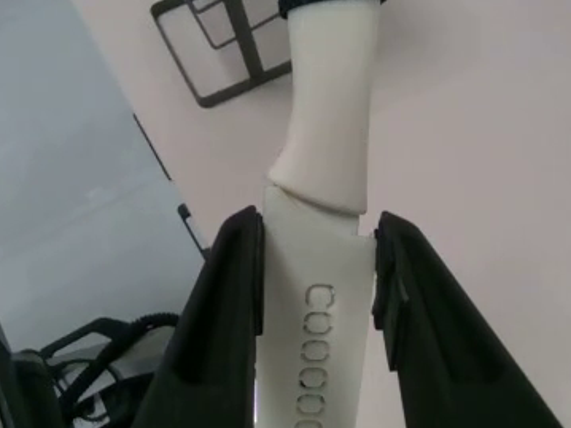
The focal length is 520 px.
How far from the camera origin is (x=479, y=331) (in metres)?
0.086

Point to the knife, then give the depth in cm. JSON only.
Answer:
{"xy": [322, 194], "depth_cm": 10.8}

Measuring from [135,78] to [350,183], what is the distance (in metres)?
0.336

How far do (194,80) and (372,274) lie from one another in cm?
31.5

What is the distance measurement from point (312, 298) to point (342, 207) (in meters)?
0.021

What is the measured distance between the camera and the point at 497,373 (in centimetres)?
7.9

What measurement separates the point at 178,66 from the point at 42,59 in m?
1.336

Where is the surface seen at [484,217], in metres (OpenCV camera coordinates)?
(0.123, 0.002, 0.323)

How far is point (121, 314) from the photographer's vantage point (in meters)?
1.197

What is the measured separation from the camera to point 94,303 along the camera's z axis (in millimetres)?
1223

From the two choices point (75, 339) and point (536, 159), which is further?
point (75, 339)

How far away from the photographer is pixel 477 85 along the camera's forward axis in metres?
0.360

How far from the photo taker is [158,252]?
1.237 meters

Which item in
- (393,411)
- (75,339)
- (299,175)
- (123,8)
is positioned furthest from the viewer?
(75,339)

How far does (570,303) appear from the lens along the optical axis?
11.70 inches

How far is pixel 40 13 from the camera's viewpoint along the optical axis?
159.9cm

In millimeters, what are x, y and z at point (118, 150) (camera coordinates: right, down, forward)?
(-435, -165, 1362)
